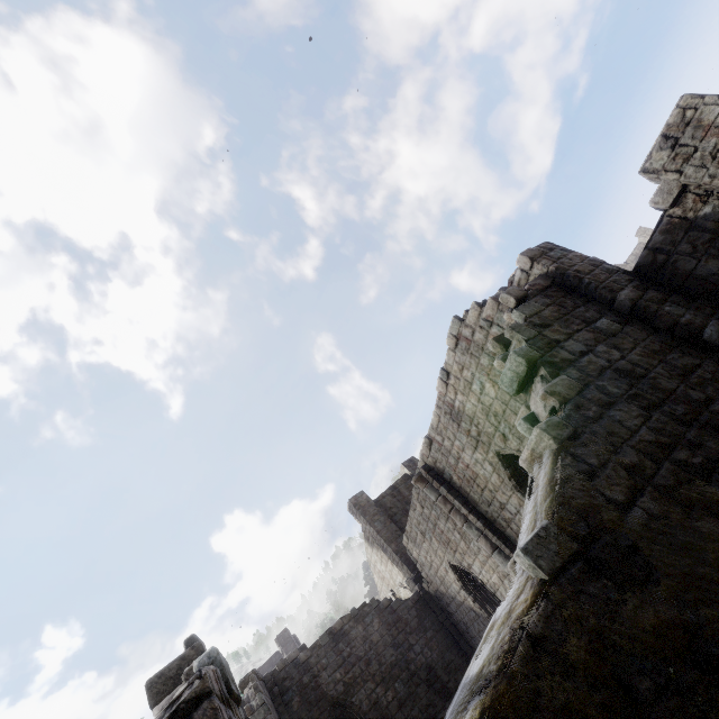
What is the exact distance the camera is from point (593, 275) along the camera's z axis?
7.58 meters

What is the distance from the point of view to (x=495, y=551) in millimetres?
12984

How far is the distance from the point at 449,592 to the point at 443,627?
301 centimetres

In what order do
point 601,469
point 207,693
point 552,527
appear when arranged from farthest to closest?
point 601,469 → point 552,527 → point 207,693

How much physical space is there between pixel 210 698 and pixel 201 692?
69mm

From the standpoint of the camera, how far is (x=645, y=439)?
472 centimetres

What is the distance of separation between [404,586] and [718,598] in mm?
23584

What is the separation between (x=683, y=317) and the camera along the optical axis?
646cm

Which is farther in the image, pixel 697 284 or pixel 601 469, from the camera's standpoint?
pixel 697 284

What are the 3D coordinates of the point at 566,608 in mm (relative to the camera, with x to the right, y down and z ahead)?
(1832, 2200, 3178)

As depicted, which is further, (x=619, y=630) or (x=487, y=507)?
(x=487, y=507)

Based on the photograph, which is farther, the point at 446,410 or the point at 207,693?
the point at 446,410

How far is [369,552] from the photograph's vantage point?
85.5 feet

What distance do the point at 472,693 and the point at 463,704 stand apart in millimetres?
106

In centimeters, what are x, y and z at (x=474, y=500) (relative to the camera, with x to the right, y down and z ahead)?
(436, 534, 1362)

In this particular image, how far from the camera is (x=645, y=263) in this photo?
7.54m

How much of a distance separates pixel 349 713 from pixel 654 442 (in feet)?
96.7

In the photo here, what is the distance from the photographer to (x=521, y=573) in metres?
3.79

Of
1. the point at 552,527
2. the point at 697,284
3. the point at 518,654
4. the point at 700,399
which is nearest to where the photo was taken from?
the point at 518,654

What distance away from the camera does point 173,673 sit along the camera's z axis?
4.94 metres

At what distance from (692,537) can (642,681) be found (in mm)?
1642

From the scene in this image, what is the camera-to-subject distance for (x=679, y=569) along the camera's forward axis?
3.46 m

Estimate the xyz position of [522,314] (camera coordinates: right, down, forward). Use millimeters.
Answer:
(3172, -883, 6977)
